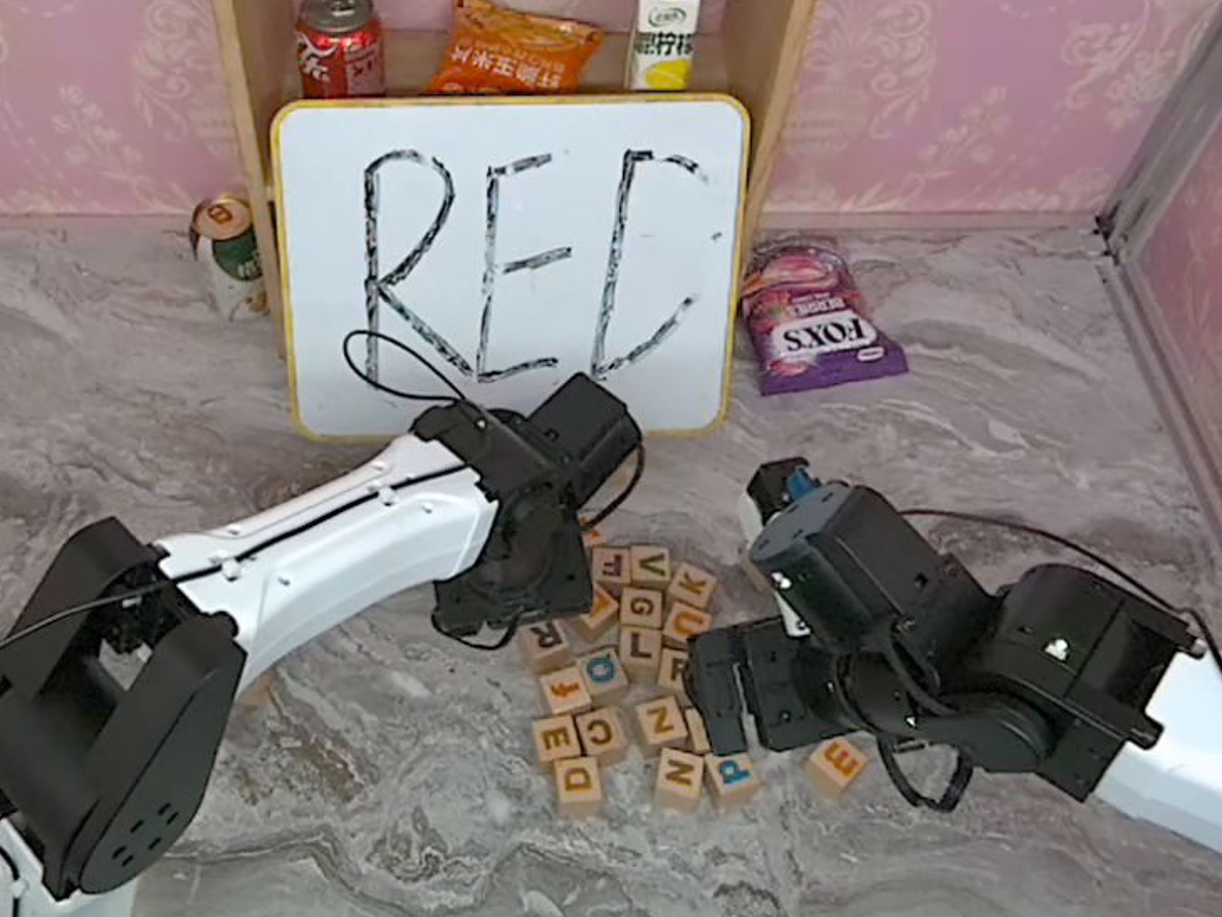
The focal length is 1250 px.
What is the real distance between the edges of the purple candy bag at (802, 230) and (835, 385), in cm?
15.4
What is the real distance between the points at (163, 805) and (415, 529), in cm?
16.4
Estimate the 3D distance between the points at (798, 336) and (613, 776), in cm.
42.5
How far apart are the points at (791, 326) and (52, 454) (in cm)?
65.3
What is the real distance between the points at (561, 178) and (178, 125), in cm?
43.5
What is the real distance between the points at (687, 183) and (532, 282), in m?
0.137
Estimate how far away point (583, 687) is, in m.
0.900
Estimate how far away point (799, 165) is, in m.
1.214
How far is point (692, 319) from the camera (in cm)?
97.3
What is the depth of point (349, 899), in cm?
83.5
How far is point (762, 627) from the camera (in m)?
0.666
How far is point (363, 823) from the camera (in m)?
0.869
